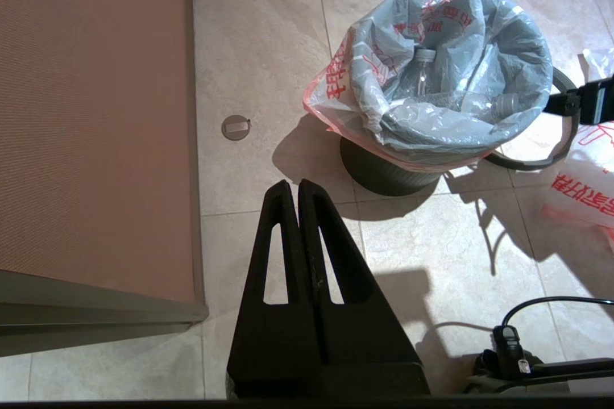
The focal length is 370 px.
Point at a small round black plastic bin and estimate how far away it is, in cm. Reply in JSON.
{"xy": [384, 178], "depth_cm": 65.9}
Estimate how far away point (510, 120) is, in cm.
45.5
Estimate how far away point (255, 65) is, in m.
0.84
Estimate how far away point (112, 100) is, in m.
0.33
